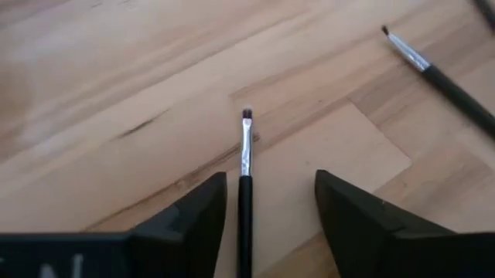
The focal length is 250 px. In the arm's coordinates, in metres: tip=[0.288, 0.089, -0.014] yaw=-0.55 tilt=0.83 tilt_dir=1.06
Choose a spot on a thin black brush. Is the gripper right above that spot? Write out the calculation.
Thin black brush: pixel (245, 194)
Going straight down, the gripper lands at: (272, 184)
Error right in the image ~ -0.011 m
Error up in the image ~ -0.005 m
Image right, in the arm's axes = (cos(yaw), sin(yaw)) = (cos(-0.55), sin(-0.55)) = (0.853, -0.523)
Image up, in the arm's axes = (-sin(yaw), cos(yaw)) = (0.523, 0.853)
Move = error right * image right + error up * image up = -0.011 * (0.853, -0.523) + (-0.005) * (0.523, 0.853) = (-0.012, 0.001) m
Goal = tip + move = (0.288, 0.089) + (-0.012, 0.001) = (0.276, 0.090) m
Length of the move = sqrt((-0.012)**2 + 0.001**2) = 0.012 m
Lined up (within 0.02 m)? 0.012 < 0.02, so yes
